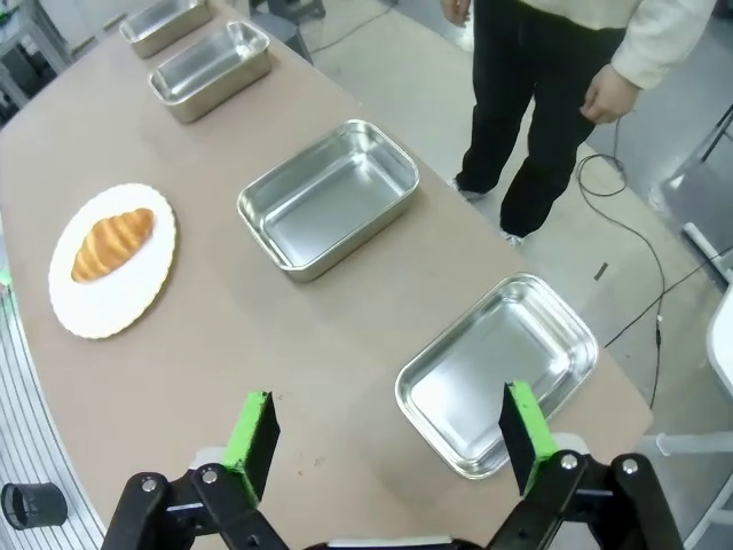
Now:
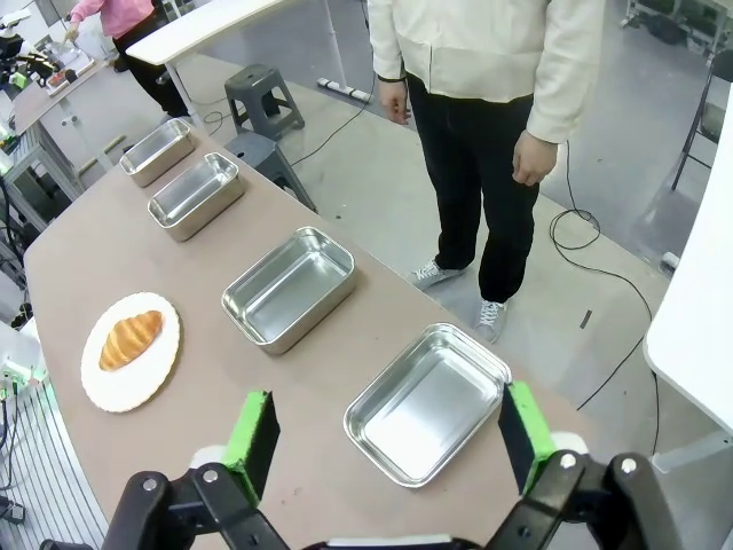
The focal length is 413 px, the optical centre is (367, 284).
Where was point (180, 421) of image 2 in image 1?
[170, 355]
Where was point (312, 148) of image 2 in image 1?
[330, 39]
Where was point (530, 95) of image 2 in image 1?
[623, 29]
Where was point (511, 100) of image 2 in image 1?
[602, 28]
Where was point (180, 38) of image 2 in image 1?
out of view
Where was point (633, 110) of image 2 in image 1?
[674, 71]
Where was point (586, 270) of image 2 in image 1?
[608, 221]
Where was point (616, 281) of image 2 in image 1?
[635, 238]
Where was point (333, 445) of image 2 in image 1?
[369, 407]
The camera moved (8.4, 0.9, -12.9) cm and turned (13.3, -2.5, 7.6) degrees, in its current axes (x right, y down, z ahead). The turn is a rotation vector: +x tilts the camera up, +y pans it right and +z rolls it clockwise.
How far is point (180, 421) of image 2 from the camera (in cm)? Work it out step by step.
Same point in image 1: (170, 355)
Lens distortion: too large to triangulate
Estimated depth ≈ 54.3 cm
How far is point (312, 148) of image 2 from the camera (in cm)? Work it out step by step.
Same point in image 1: (330, 39)
Lens distortion: too large to triangulate
Estimated depth ≈ 227.0 cm
